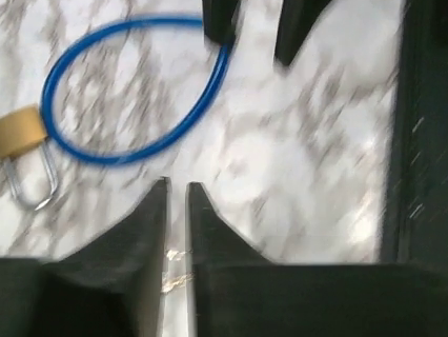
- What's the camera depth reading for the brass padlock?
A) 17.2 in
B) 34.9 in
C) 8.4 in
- A)
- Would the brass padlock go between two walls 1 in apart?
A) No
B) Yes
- A)
